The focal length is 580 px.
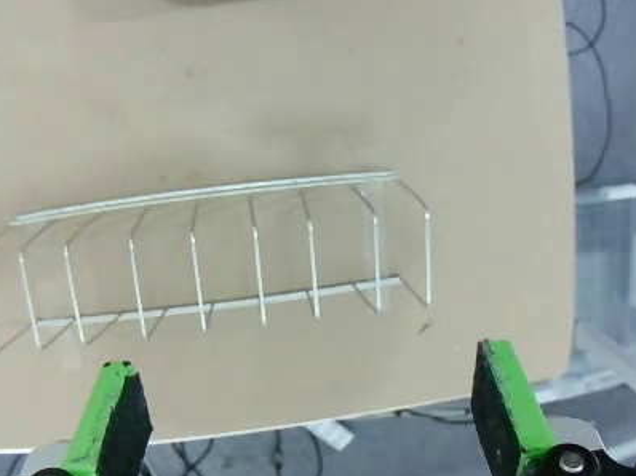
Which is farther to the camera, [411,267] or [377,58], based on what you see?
[411,267]

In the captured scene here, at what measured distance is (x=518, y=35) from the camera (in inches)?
17.06

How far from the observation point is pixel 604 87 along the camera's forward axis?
4.503 feet

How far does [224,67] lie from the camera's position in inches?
16.31

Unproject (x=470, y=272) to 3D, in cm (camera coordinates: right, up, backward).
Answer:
(12.7, -2.9, -47.3)

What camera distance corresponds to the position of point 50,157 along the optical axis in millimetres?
412

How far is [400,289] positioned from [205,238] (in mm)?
161

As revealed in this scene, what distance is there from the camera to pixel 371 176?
441 mm

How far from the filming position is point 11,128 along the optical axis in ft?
1.323

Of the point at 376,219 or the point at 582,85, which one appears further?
the point at 582,85

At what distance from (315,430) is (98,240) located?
1209mm

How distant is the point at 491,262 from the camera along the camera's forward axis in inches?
18.62

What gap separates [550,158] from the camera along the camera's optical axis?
0.459 m

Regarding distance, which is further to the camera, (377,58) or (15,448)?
(15,448)

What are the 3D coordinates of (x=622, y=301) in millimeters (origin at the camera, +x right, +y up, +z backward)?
(888, -185, -1530)

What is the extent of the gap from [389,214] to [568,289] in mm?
185

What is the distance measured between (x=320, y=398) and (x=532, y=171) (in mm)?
262
